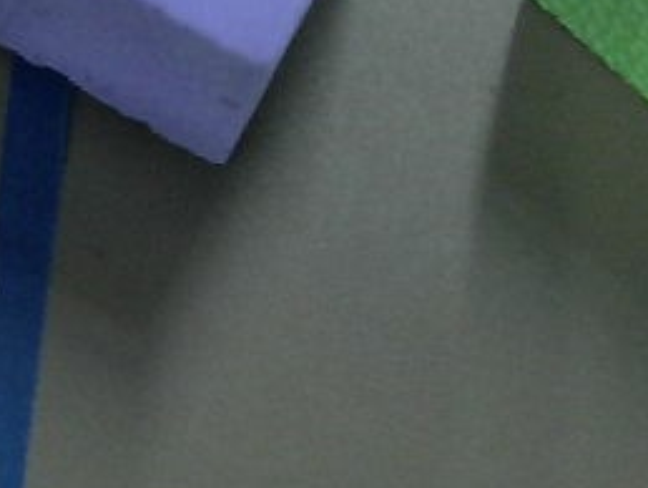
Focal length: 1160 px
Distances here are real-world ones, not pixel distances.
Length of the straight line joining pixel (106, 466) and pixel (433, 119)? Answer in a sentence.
The distance of pixel (106, 466) from pixel (433, 119) is about 7.7 cm.

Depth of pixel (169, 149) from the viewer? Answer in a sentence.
In this image, the depth of pixel (169, 149) is roughly 18.6 cm.

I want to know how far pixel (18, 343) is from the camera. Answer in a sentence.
In this image, the depth of pixel (18, 343) is roughly 17.8 cm.

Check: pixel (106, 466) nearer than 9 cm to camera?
No.

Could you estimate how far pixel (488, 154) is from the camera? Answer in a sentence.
Along the camera's viewing axis, pixel (488, 154) is 19.6 cm out.

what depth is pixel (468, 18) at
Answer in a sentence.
Measured from the camera, pixel (468, 18) is 19.8 cm away.

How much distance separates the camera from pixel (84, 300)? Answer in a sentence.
The camera is separated from pixel (84, 300) by 18.1 cm.

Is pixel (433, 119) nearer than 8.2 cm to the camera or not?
No.

